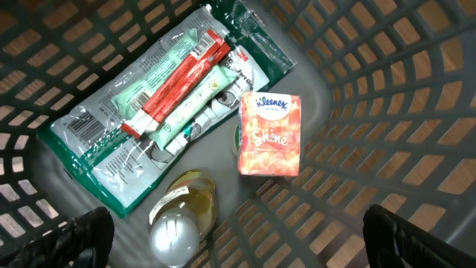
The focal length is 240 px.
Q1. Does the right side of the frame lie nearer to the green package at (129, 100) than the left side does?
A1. No

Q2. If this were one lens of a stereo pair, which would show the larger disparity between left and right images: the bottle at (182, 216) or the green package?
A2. The bottle

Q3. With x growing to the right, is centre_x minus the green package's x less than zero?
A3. No

